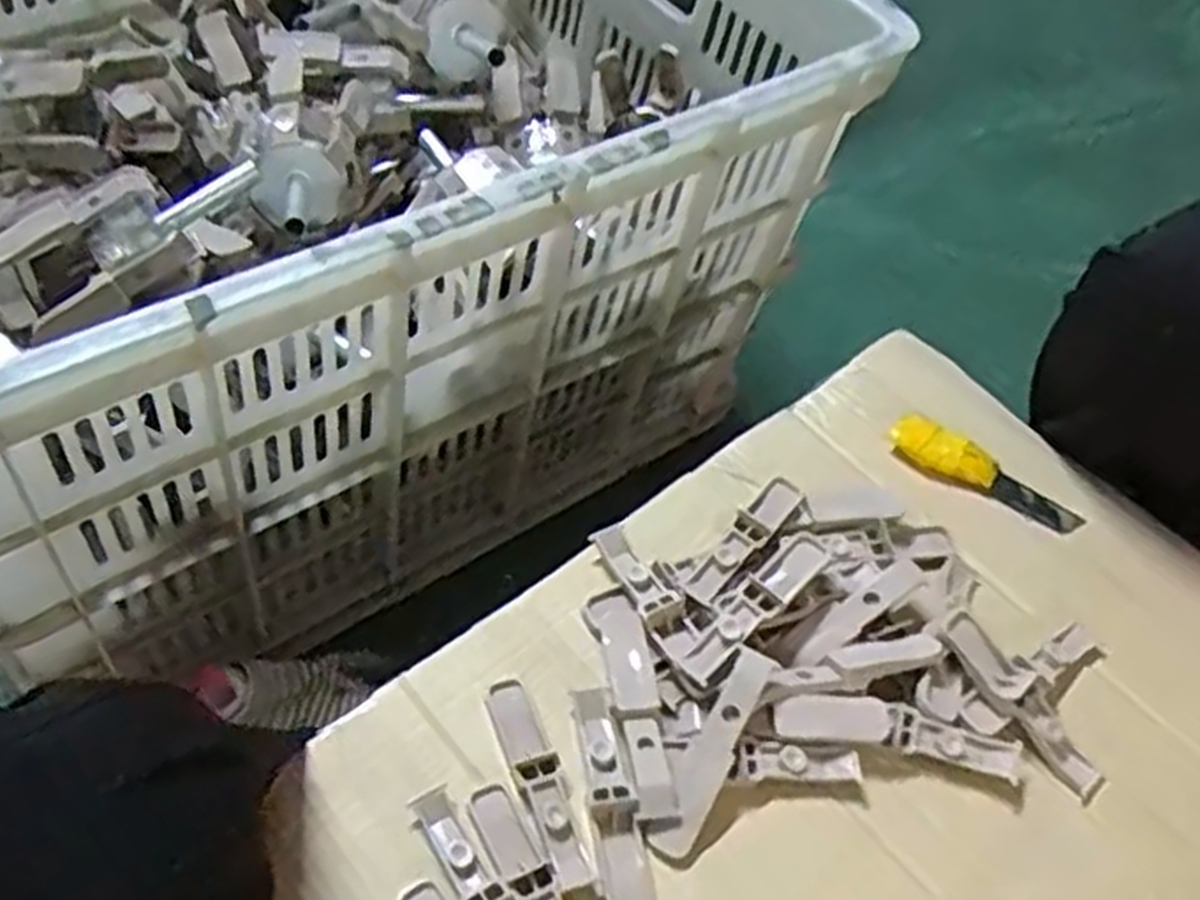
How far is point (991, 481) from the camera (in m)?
0.579
